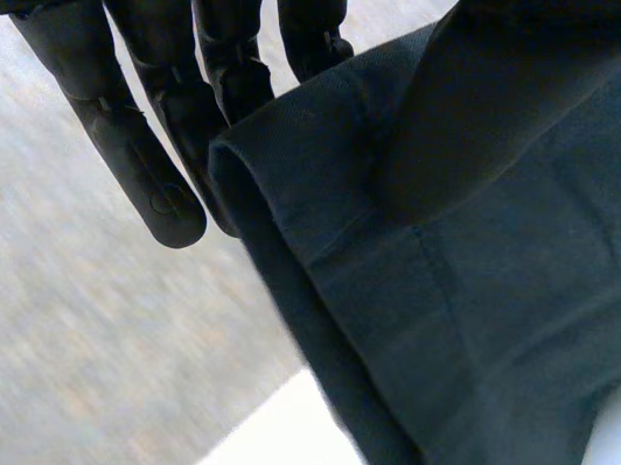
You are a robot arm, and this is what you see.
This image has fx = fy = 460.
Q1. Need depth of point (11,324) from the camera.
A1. I'd estimate 45.2 cm.

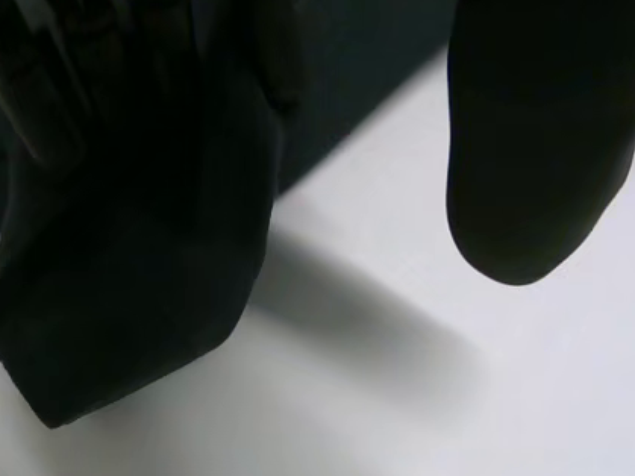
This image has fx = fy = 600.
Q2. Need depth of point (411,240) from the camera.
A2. I'd estimate 17.6 cm.

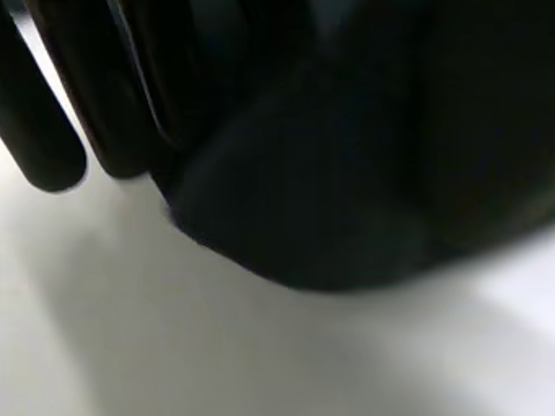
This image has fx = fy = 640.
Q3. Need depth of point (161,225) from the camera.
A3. I'd estimate 19.2 cm.

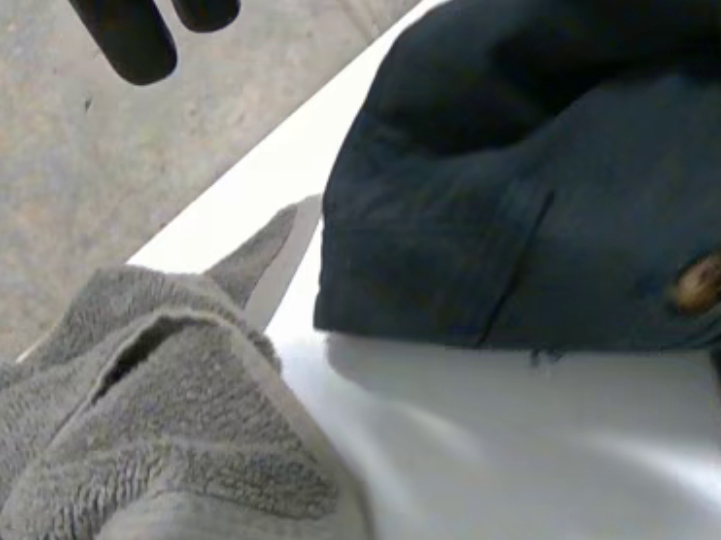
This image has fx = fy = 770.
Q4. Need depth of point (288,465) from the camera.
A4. I'd estimate 24.9 cm.

